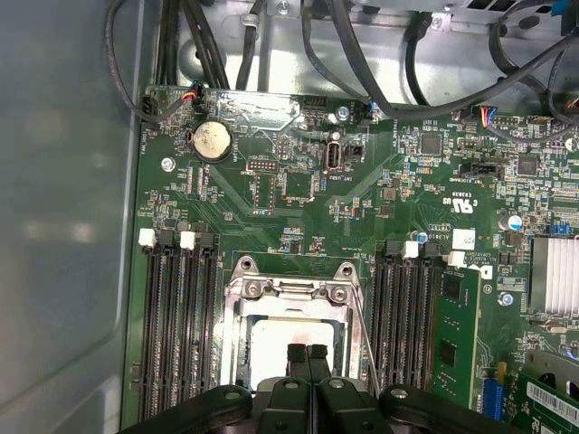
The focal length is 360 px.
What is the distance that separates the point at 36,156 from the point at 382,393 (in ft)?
0.440

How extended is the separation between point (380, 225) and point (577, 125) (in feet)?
0.411

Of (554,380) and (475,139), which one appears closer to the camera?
(554,380)

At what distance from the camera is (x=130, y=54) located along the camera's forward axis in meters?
0.182

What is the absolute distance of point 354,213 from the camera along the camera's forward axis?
0.660 ft

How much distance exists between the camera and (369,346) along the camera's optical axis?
198mm

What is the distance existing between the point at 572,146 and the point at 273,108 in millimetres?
175

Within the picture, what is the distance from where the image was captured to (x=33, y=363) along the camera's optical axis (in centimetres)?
12.2

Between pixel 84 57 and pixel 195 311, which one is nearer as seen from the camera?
pixel 84 57

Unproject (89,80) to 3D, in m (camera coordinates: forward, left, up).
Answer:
(0.145, 0.081, 0.058)

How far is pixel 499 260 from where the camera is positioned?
0.204 metres

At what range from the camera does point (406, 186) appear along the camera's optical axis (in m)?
0.203

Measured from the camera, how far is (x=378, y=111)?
0.664 feet

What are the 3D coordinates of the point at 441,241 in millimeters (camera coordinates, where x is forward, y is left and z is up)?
(203, -87, -12)

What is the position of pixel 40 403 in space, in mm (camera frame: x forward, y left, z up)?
(127, 89, -66)

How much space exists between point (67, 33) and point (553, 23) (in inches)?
10.27

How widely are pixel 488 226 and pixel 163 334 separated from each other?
0.628 feet

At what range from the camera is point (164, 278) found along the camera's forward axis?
0.635 ft

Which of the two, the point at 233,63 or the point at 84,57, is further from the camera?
the point at 233,63

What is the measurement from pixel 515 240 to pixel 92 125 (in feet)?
0.733

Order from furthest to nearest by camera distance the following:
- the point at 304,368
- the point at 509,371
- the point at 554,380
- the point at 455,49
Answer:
the point at 455,49 > the point at 509,371 > the point at 554,380 > the point at 304,368

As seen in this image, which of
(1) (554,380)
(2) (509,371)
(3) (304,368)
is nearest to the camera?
(3) (304,368)

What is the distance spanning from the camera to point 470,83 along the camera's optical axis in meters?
0.219
